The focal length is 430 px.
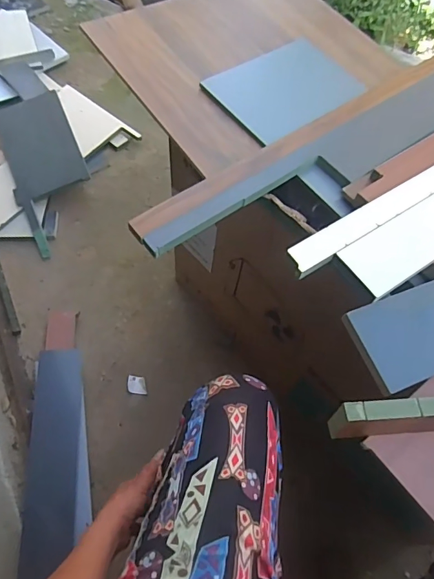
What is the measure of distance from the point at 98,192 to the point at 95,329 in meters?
0.480

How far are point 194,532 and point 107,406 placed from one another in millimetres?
662

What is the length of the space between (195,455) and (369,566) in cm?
64.9

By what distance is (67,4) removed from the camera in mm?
1891

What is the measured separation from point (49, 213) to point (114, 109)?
20.19 inches

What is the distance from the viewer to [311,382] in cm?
86.9

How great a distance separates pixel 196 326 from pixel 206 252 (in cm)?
27.0

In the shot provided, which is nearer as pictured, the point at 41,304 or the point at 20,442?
the point at 20,442

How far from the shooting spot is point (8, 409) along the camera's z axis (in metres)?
1.009

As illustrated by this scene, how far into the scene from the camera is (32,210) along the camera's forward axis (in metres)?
1.253

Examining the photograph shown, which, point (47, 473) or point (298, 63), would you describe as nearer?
point (298, 63)

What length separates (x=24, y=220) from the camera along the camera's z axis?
4.090ft

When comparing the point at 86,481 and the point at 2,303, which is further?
the point at 2,303

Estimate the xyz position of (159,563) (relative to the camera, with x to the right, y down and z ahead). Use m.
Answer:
(-0.052, 0.251, 0.400)

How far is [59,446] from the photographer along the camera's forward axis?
923 mm

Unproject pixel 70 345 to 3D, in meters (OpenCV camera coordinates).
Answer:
(-0.367, 0.139, 1.081)

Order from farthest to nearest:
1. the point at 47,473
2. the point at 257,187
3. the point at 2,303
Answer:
1. the point at 2,303
2. the point at 47,473
3. the point at 257,187

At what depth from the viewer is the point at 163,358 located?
43.21 inches

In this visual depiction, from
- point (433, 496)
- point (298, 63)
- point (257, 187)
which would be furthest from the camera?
point (298, 63)

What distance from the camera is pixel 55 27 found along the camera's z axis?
187.4cm

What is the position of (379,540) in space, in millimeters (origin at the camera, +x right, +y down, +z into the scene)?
(329, 508, 887)

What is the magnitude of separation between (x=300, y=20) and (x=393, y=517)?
99.8 centimetres

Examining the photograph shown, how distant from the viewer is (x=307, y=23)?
81.6 centimetres
